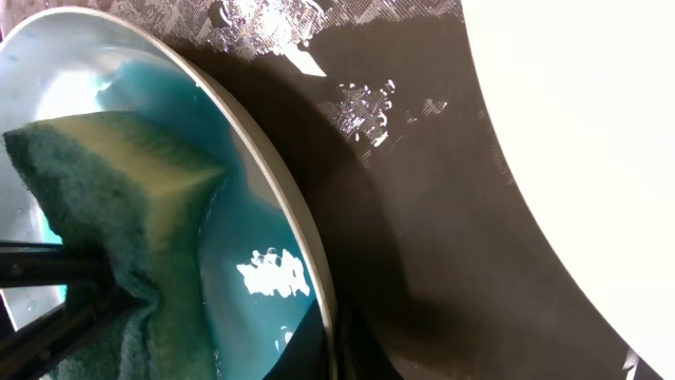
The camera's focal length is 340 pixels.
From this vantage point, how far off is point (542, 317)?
around 75 mm
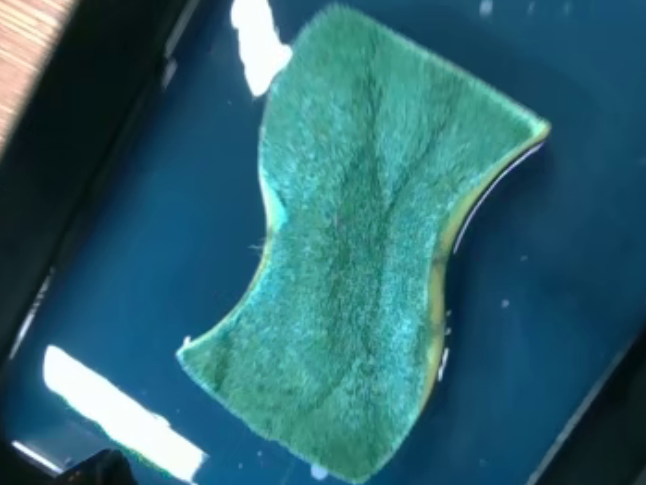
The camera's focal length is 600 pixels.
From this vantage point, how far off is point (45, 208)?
around 188 mm
